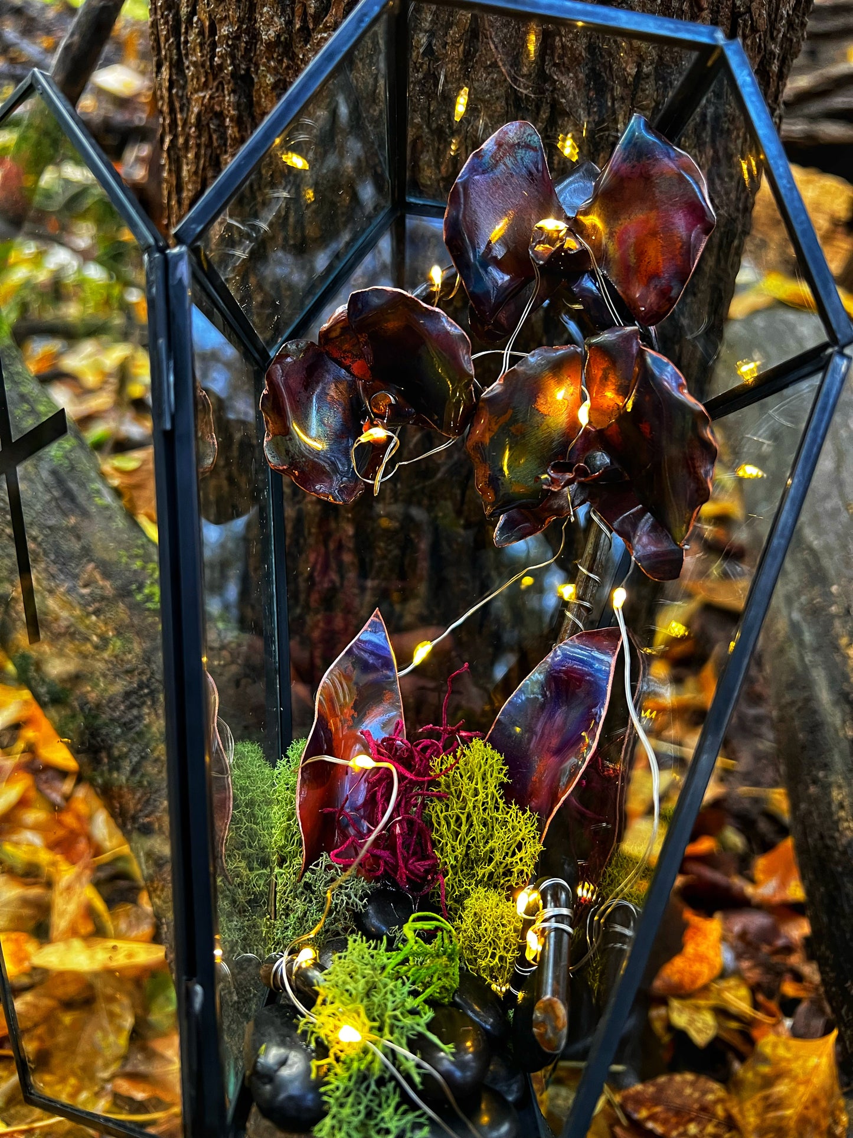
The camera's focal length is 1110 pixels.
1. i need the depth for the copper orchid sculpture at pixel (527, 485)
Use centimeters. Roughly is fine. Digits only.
24
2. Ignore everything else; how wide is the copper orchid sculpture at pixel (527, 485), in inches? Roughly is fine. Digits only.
4
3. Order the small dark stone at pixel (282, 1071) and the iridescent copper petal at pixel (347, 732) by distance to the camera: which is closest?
small dark stone
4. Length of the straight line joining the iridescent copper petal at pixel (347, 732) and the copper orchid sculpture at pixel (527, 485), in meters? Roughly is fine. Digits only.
0.08
